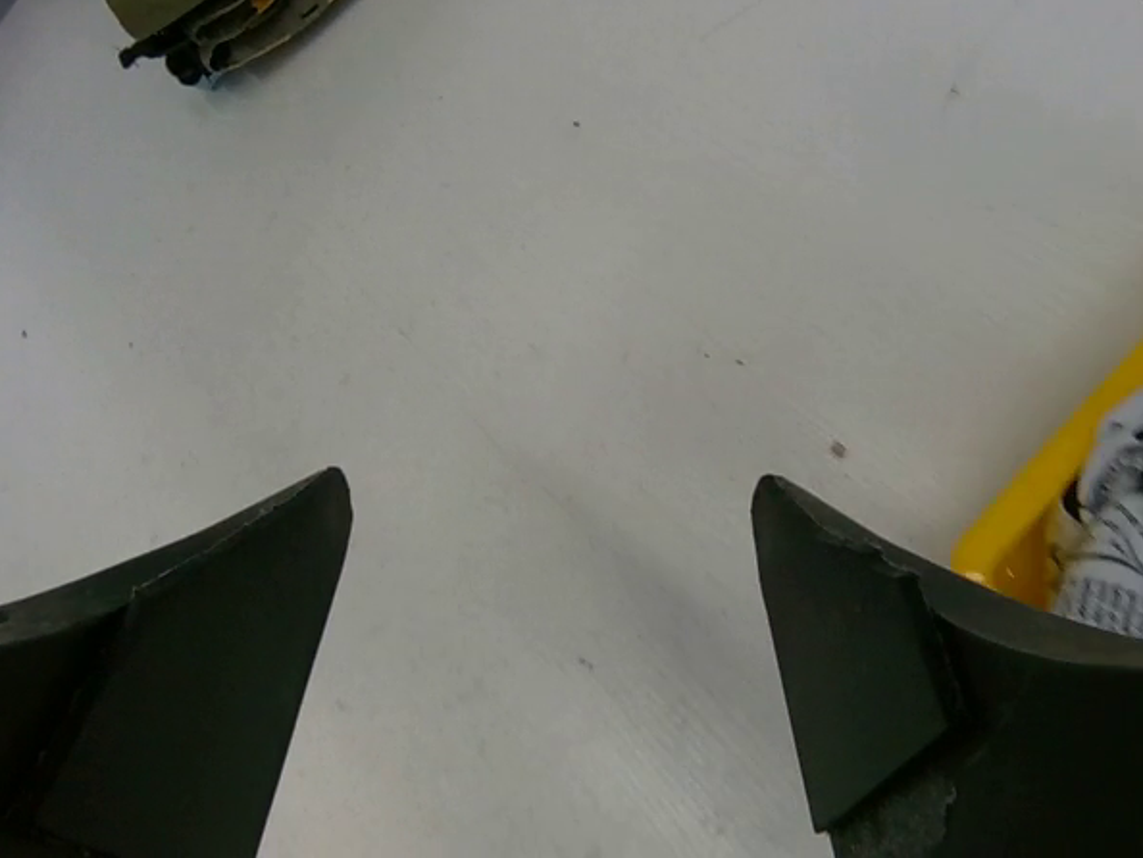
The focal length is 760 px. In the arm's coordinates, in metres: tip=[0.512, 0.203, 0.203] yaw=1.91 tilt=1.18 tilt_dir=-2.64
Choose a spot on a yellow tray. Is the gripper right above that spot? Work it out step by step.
Yellow tray: at (1053, 483)
Going straight down, the gripper lands at: (720, 557)
Error right in the picture ≈ 0.114 m
Error up in the picture ≈ 0.016 m
Picture right, in the arm's axes = (cos(yaw), sin(yaw)) = (cos(1.91), sin(1.91)) = (-0.333, 0.943)
Picture up, in the arm's axes = (-sin(yaw), cos(yaw)) = (-0.943, -0.333)
Move = error right × picture right + error up × picture up = 0.114 × (-0.333, 0.943) + 0.016 × (-0.943, -0.333) = (-0.053, 0.102) m
New position = tip + move = (0.512, 0.203) + (-0.053, 0.102) = (0.459, 0.305) m
Distance to move = √((-0.053)² + 0.102²) = 0.115 m
Lined up (within 0.02 m)? 0.115 ≥ 0.02, so no
